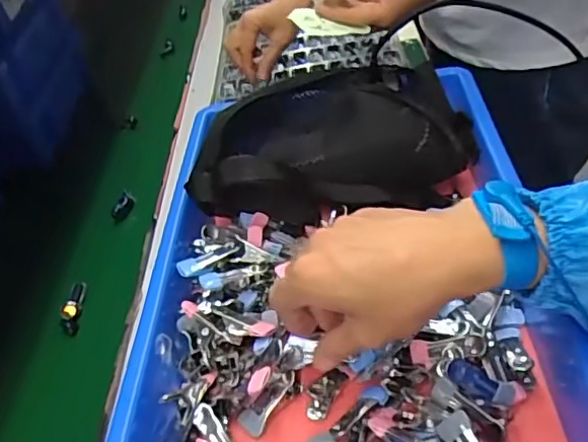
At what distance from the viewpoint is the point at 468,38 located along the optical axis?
2.215ft

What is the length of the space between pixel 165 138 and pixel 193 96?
0.08m

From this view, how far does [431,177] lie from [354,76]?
0.381 ft

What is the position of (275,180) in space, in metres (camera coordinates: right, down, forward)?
(-0.015, -0.032, 0.465)

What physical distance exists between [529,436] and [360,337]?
13.3cm

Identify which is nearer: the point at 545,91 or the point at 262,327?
the point at 262,327

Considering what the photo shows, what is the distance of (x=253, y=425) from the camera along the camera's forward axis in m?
0.41

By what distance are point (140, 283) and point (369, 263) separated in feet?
1.02

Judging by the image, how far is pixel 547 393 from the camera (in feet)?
1.26

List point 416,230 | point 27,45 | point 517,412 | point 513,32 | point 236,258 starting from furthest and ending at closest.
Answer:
point 27,45
point 513,32
point 236,258
point 517,412
point 416,230

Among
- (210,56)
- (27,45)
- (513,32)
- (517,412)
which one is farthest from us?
(210,56)

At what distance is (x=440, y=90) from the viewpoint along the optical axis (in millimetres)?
565

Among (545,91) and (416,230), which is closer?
(416,230)

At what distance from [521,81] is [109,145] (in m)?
0.52

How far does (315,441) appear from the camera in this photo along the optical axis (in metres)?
0.39

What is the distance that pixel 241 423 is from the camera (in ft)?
1.35

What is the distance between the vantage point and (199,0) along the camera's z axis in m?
1.09

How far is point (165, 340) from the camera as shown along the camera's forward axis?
0.44 m

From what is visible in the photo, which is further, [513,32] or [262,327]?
[513,32]

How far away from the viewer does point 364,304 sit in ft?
1.06

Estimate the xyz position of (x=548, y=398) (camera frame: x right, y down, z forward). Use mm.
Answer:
(167, 116, 383)

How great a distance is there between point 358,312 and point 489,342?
126 millimetres

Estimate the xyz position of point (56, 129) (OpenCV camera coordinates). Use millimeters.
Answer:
(-298, -115, 733)
